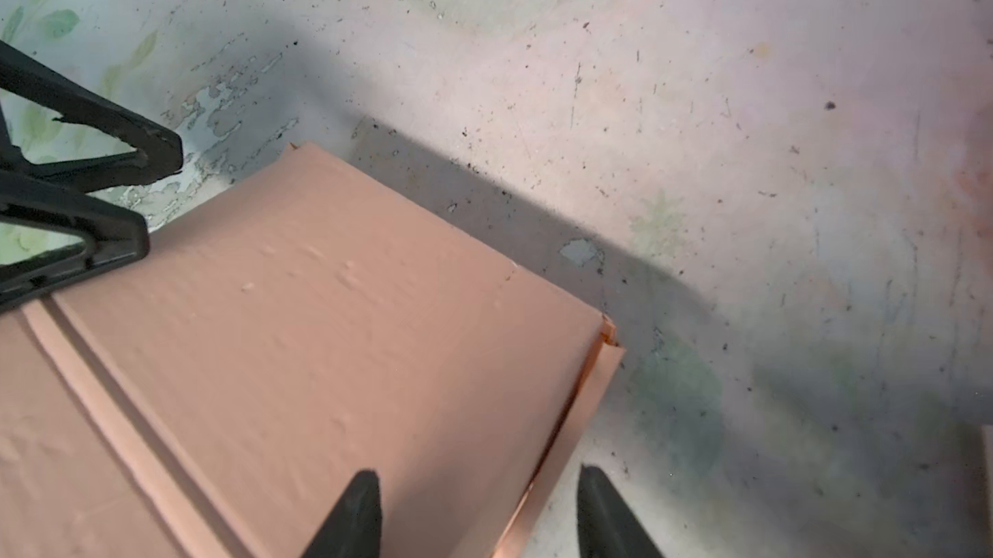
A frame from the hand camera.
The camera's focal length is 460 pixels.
Compute the distance along the gripper's forward axis from the finger tips to the brown cardboard box @ (x=170, y=410). Use a full sentence.
Answer:
Along where the gripper points, the separation between its tips and the brown cardboard box @ (x=170, y=410) is 24 mm.
hmm, the brown cardboard box @ (x=170, y=410)... left of my hand or right? Use a full sentence.
Answer:
Relative to the gripper, the brown cardboard box @ (x=170, y=410) is on the left.
